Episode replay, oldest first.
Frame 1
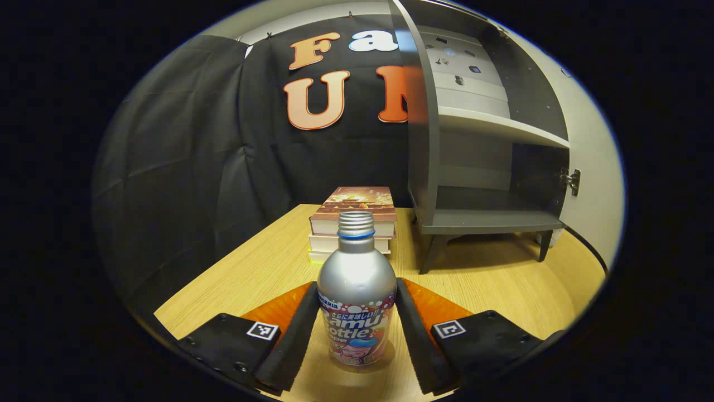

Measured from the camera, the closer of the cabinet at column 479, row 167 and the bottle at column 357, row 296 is the bottle.
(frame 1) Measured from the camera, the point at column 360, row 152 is 70.4 cm away.
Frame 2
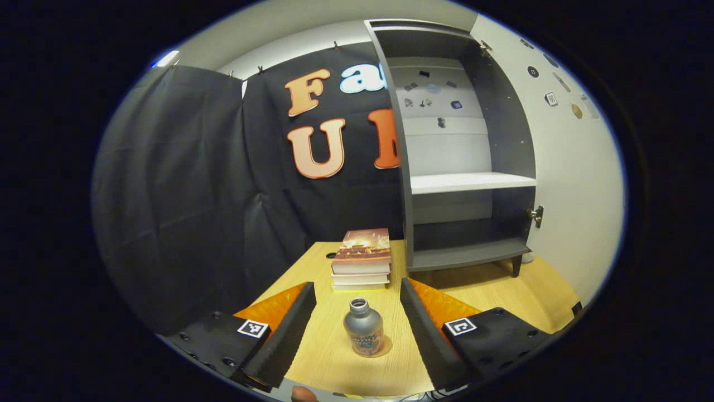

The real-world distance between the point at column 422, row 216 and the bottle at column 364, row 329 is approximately 52.8 cm.
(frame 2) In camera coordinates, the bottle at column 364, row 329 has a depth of 22.4 cm.
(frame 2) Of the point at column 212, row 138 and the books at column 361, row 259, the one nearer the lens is the books at column 361, row 259.
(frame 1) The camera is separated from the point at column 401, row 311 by 10.3 cm.
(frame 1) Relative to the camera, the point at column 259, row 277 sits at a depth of 33.2 cm.
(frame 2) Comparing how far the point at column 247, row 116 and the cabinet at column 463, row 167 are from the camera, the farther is the point at column 247, row 116.
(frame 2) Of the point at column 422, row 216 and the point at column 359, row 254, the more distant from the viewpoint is the point at column 422, row 216.
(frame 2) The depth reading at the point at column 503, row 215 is 50.8 cm.
